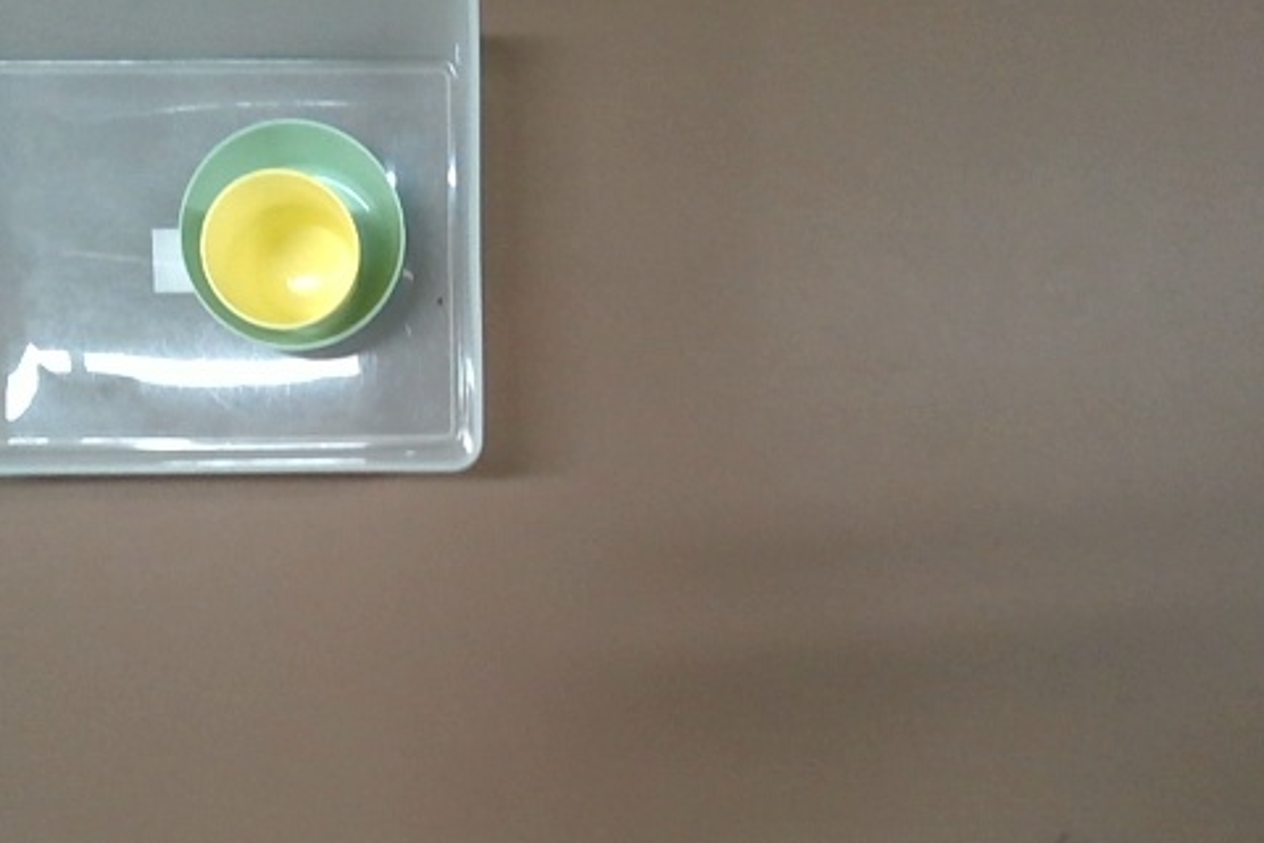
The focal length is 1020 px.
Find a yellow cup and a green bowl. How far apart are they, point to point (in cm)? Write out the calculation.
Yellow cup: at (277, 246), depth ≈ 52.2 cm
Green bowl: at (312, 148), depth ≈ 54.5 cm
Difference across the image ≈ 6.0 cm
Depth difference = 54.5 - 52.2 = 2.3 cm
Distance = √(difference across the image² + depth difference²) = √(6.0² + 2.3²) = 6.4 cm
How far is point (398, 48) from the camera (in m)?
0.566
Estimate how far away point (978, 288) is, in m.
0.602
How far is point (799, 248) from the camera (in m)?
0.596
